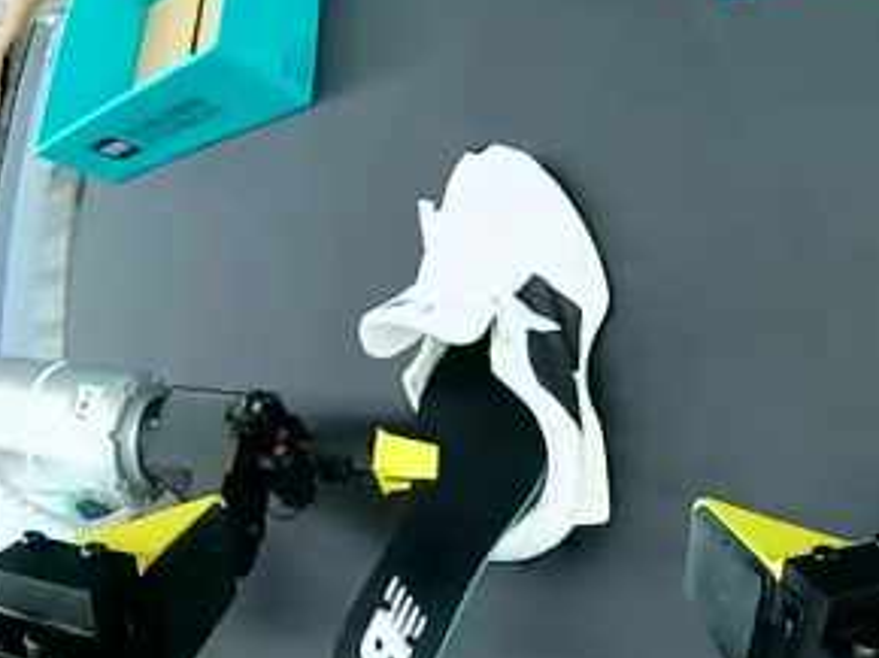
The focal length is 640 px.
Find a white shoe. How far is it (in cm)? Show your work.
Position in the image: (513, 268)
Edges: (423, 202), (608, 508)
Apparent size = √((608 − 423)² + (508 − 202)²) = 358 px
Actual size ≈ 24.8 cm
Depth = focal length × actual size ÷ apparent size = 640 × 24.8 ÷ 358 = 44.3 cm
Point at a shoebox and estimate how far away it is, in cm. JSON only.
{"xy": [189, 34], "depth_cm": 74.8}
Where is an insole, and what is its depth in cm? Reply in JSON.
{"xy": [453, 520], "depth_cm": 35.3}
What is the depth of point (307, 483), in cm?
39.4
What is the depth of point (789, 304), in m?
0.391
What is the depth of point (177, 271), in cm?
68.3
